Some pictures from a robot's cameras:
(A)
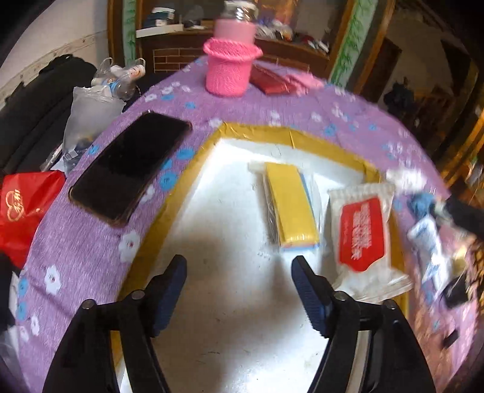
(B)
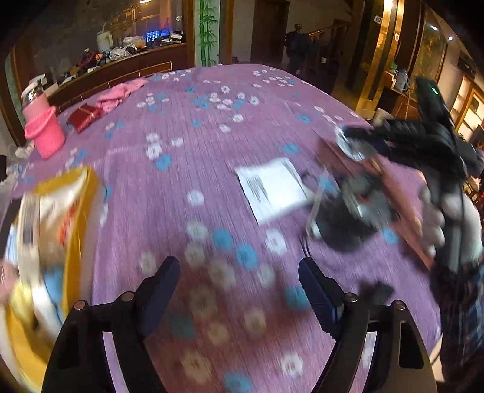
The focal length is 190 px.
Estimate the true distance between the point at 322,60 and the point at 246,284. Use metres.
~3.528 m
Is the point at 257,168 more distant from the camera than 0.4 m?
no
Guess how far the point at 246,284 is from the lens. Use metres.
~0.145 m
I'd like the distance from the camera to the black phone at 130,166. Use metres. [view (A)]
~0.160 m
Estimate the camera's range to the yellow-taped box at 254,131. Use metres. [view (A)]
~0.184 m
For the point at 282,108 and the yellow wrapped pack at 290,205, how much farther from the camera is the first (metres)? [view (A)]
~0.152 m
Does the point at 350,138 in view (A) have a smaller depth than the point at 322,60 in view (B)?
yes
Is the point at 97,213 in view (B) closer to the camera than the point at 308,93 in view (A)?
yes
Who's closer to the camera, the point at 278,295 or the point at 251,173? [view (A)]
the point at 278,295
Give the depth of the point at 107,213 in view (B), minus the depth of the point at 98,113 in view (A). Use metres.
-0.321 m
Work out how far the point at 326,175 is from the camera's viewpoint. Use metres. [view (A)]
~0.191 m
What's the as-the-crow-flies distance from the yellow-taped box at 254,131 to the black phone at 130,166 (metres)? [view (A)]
~0.133 m
